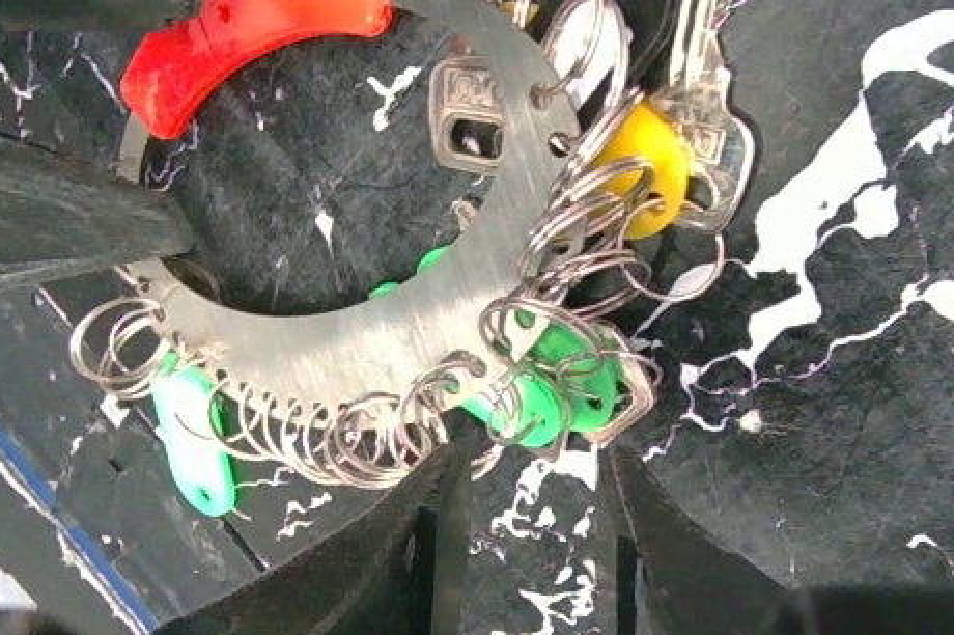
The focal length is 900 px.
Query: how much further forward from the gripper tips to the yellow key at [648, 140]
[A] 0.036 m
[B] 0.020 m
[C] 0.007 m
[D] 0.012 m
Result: A
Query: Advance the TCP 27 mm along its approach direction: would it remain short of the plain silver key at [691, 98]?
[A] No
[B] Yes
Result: B
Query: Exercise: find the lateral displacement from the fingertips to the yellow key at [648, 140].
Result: right: 0.020 m
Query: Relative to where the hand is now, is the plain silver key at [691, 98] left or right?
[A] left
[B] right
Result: B
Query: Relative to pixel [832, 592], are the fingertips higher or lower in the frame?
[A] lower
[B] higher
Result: B
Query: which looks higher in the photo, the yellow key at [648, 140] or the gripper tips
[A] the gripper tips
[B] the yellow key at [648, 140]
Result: B
